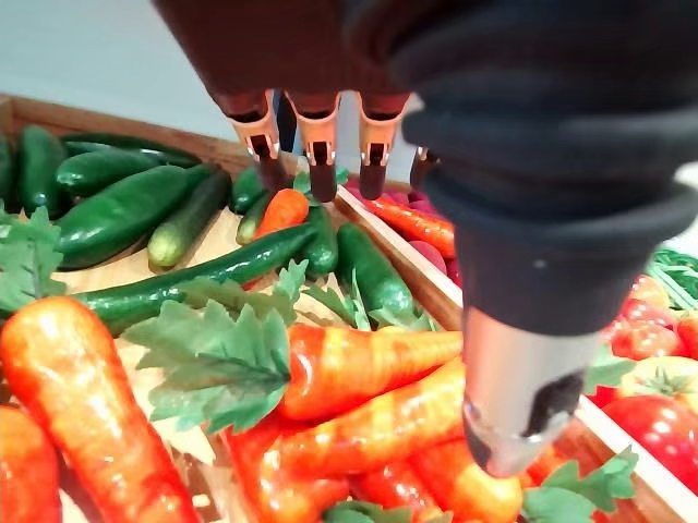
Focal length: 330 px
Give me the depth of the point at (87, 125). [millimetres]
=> 443 millimetres.
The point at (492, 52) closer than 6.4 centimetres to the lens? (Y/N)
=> Y.
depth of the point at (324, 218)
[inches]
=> 15.1 inches.
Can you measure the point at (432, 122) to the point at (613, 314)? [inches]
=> 2.1 inches.
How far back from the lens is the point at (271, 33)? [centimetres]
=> 6.8 centimetres.
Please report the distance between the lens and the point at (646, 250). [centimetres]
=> 5.8 centimetres.
